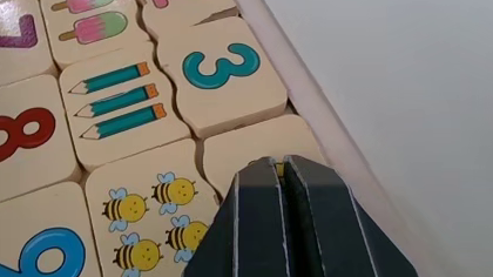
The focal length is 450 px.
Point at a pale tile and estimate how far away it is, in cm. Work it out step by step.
Location: (252, 143)
Opposite edges: (203, 171), (312, 136)
Apparent size = √((312 − 203)² + (171 − 136)²) = 114 px
True size ≈ 2.8 cm
Depth = focal length × true size ÷ apparent size = 450 × 2.8 ÷ 114 = 11.1 cm
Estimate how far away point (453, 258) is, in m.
0.097
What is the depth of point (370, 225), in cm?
7.2
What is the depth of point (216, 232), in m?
0.078
